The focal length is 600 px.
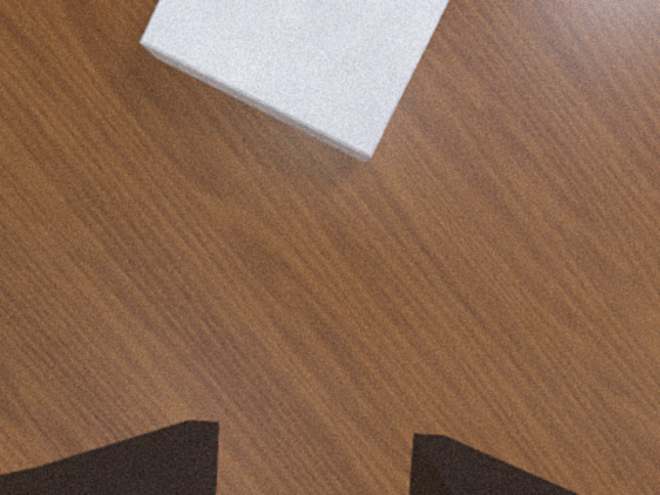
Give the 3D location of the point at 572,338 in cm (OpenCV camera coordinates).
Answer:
(8.2, 3.1, 20.5)

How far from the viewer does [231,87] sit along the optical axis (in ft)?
0.579

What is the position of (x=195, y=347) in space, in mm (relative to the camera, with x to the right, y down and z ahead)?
(-45, 34, 202)

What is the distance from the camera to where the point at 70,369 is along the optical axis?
20.2cm

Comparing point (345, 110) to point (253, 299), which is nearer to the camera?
point (345, 110)

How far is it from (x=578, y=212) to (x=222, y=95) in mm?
125

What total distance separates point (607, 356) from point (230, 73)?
0.155m

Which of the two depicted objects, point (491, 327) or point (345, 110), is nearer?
point (345, 110)

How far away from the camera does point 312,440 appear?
0.205 metres

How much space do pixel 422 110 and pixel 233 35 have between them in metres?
0.066

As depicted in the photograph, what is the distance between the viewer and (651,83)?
200 mm

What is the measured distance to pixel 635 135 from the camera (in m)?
0.201

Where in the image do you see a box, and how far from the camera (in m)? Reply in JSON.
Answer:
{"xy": [301, 58], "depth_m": 0.176}

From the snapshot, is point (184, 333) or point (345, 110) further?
point (184, 333)

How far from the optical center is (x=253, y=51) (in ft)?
0.575

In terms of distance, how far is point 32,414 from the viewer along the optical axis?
202 mm

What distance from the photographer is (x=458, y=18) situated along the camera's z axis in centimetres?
19.7

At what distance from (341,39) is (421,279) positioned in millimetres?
81
